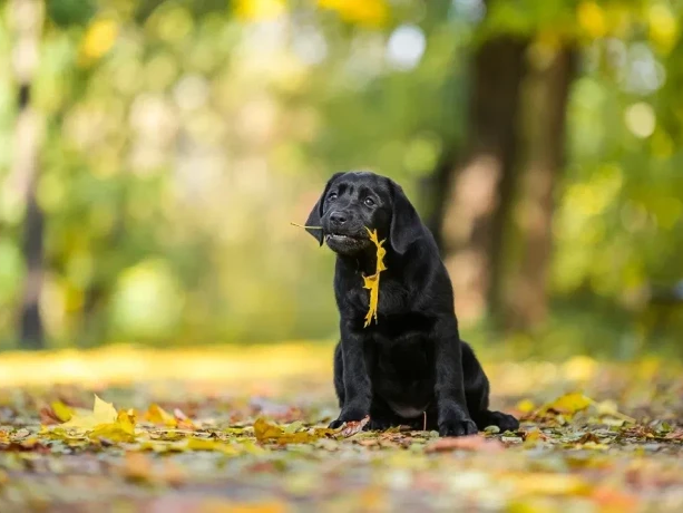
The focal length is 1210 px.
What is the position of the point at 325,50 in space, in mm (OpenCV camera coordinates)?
(-407, -5366, 31531)

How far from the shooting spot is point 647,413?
8.75 m

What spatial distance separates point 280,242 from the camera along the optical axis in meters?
41.4

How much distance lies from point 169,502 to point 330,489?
0.62 meters

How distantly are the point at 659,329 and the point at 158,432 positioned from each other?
1344cm

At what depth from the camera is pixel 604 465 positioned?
4824 mm

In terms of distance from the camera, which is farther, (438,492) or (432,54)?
(432,54)

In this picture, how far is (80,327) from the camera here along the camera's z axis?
29.6 m

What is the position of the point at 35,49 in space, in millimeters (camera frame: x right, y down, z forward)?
(-5053, -3409, 19922)

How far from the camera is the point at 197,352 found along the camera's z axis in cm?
2220

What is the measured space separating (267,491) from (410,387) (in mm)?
2713

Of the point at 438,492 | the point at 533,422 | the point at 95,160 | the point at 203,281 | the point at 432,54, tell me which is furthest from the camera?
the point at 203,281

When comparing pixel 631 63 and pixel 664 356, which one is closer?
pixel 664 356

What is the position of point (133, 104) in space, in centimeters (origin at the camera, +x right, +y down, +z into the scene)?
(-504, -368, 2923)

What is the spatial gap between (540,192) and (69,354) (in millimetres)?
7724

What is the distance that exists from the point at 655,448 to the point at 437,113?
740 inches

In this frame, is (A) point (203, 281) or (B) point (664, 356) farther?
(A) point (203, 281)

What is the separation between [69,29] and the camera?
2130cm

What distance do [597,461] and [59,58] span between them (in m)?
20.8

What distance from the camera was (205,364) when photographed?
17953mm

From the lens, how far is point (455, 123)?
79.0 feet

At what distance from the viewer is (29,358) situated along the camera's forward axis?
55.0 feet

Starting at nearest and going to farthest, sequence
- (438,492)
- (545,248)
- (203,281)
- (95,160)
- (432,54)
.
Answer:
(438,492) < (545,248) < (432,54) < (95,160) < (203,281)
